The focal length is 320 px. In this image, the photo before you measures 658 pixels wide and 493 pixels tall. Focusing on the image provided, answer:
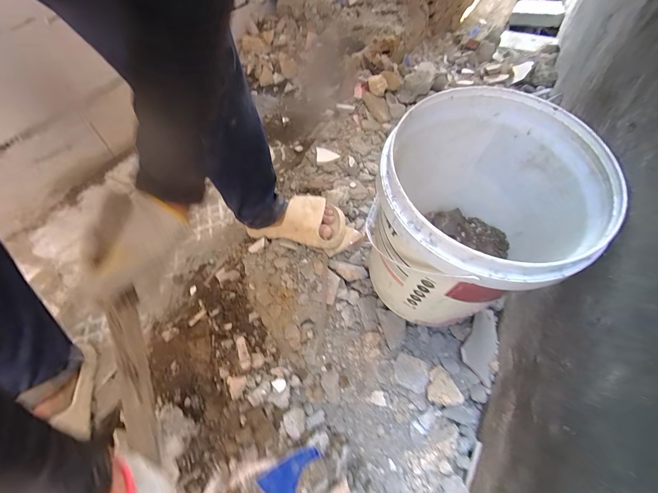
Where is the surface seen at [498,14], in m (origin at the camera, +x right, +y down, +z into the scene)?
(0.961, -1.315, 1.784)

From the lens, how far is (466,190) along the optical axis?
25.56 inches

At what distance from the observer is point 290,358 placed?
0.72m

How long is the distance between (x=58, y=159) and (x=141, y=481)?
96.2 cm

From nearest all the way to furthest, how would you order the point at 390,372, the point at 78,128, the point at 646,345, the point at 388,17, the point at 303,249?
the point at 646,345 → the point at 390,372 → the point at 303,249 → the point at 78,128 → the point at 388,17

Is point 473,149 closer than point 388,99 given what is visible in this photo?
Yes

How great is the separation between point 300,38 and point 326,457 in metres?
1.42

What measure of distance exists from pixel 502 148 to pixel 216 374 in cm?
74.3

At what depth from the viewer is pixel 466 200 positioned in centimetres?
66.5

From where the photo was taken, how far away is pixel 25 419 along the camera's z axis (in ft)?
0.85

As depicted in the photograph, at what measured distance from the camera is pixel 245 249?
0.83 meters

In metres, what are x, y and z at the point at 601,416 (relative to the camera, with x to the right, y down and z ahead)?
(0.263, 0.165, 0.305)

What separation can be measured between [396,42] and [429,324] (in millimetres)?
1043

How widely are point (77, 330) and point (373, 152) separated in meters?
0.88

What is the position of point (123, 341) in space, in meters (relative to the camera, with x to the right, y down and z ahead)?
(-0.231, 0.107, 0.354)

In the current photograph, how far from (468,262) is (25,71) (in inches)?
43.13

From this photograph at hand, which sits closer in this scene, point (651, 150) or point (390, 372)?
point (651, 150)

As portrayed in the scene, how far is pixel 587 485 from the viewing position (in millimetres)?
289

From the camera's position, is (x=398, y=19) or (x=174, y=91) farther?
(x=398, y=19)

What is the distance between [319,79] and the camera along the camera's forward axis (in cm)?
121.7

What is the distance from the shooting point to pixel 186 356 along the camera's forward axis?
0.72 metres

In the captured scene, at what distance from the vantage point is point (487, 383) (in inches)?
25.05

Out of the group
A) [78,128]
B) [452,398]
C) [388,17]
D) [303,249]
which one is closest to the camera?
[452,398]
